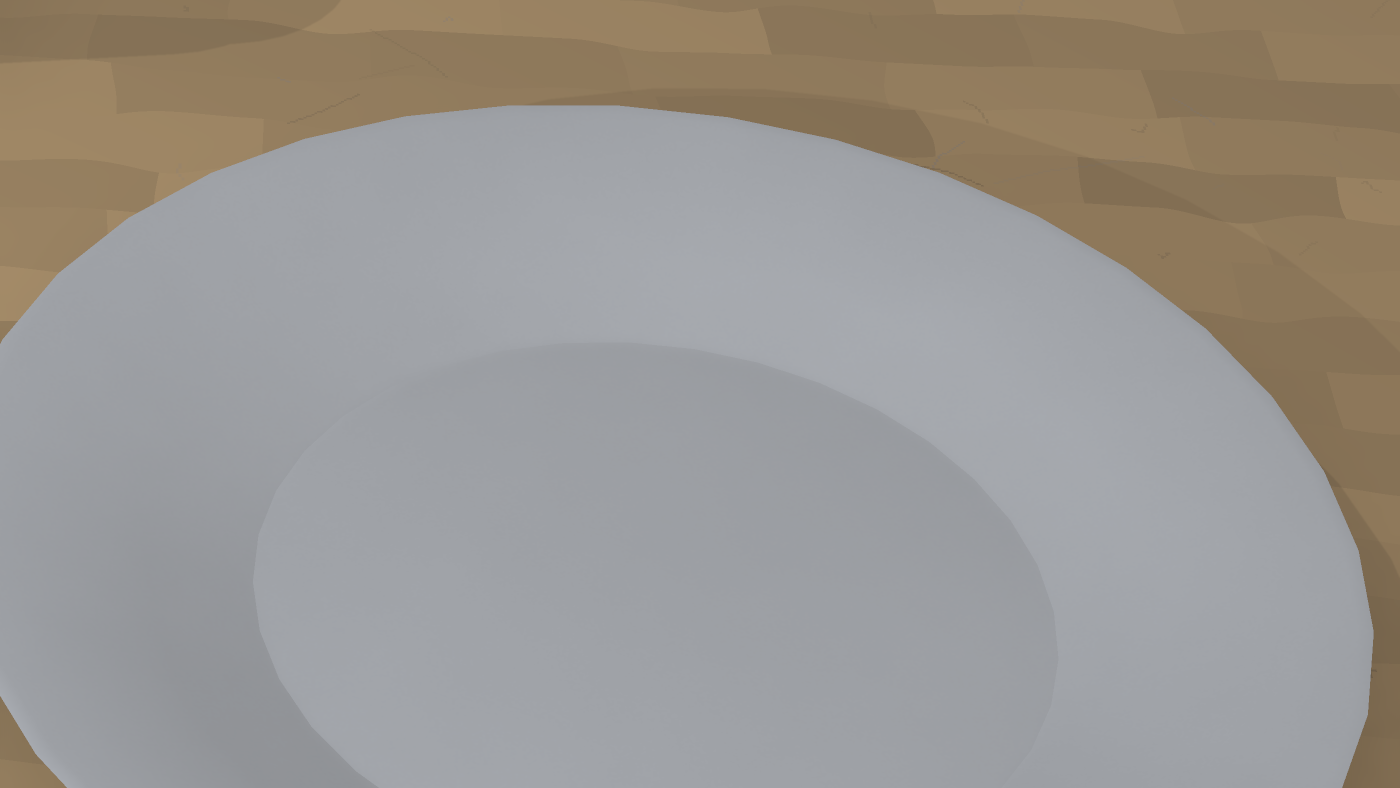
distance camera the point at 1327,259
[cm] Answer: around 88.3 cm
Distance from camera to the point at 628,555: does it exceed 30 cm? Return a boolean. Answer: true
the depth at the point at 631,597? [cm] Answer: around 76.7 cm
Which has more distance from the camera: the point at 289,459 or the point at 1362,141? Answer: the point at 1362,141
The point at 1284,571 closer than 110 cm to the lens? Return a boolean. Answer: true
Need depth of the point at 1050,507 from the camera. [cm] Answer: around 79.8 cm
